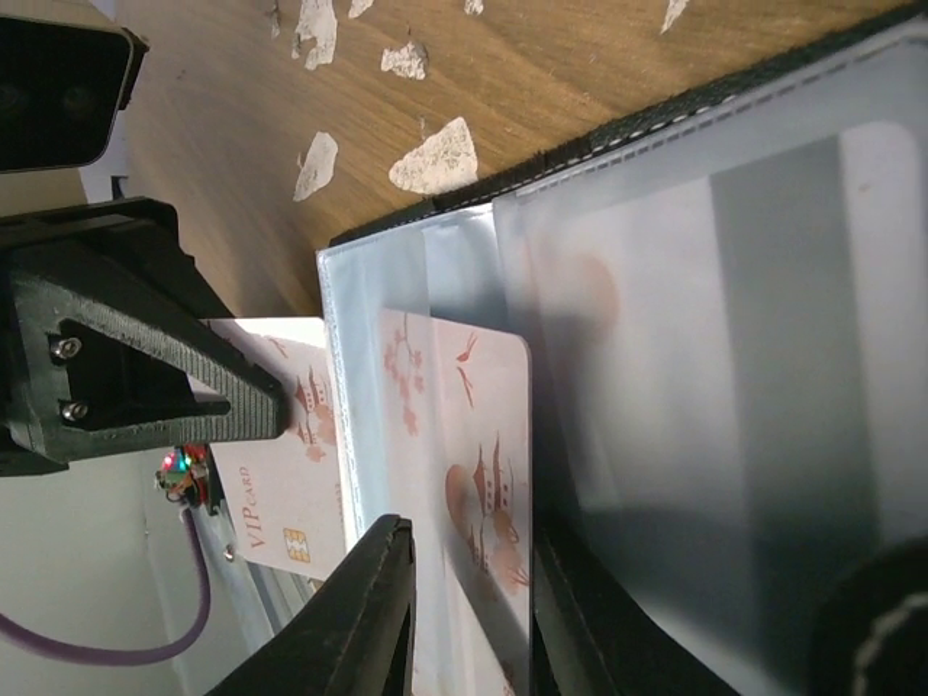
Q: How much up-down offset separates the pale pinkish card at (456, 377) from the TCP's approach line in the tool frame? Roughly is fine.
A: You need 23 millimetres up.
Q: How far forward of the tool tip is the pale pinkish card at (456, 377), along the tool axis? Roughly is fine.
A: 17 millimetres.
Q: How far should you strafe to line up with the pale pinkish card at (456, 377)? Roughly is fine.
A: 2 millimetres left.
